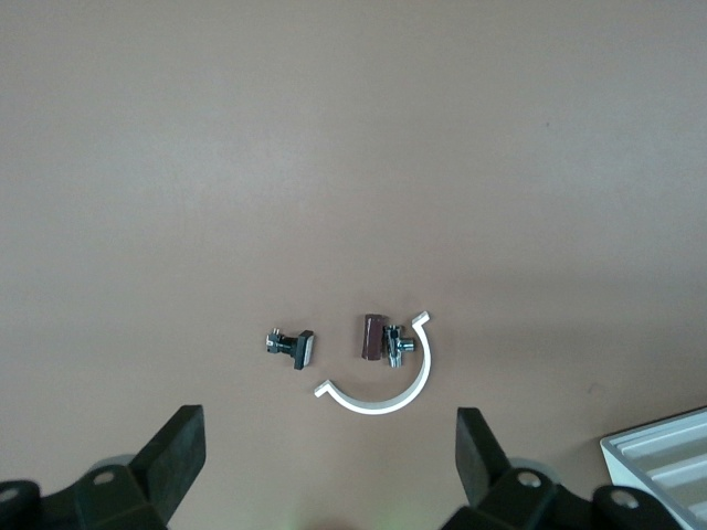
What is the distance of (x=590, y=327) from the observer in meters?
0.613

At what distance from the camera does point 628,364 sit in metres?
0.619

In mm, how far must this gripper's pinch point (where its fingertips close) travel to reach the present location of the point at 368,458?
536

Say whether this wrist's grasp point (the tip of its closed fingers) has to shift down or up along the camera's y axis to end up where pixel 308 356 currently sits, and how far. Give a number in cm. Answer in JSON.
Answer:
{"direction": "down", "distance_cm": 6.1}

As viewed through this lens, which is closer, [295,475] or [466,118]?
[466,118]

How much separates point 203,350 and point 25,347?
273mm

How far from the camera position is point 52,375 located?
0.647m

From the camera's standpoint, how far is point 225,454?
656 mm

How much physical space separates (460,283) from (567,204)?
183mm

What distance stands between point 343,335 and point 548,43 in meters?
0.486

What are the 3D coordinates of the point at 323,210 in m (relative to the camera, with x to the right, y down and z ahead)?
(-0.048, -0.084, 0.603)

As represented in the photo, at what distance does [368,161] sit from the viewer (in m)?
0.592

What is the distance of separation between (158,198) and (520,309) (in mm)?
542

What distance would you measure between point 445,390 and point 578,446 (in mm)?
220

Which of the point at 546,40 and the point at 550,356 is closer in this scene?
the point at 546,40

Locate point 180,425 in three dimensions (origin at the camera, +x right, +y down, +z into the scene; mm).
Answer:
(-55, 49, 133)

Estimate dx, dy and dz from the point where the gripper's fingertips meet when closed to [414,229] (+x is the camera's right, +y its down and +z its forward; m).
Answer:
(0.091, -0.119, 0.438)

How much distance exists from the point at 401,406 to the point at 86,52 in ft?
2.165

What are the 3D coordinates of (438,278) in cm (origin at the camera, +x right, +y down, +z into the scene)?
(11.5, 1.3, 61.1)

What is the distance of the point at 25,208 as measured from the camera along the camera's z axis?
61.4 centimetres

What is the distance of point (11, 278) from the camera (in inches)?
24.75

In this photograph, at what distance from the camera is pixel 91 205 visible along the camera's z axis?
611 mm

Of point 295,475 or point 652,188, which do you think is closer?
point 652,188

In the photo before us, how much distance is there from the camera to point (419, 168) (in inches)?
23.27

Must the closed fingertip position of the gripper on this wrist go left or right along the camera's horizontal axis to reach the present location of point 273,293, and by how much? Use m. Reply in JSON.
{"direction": "left", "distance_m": 0.111}
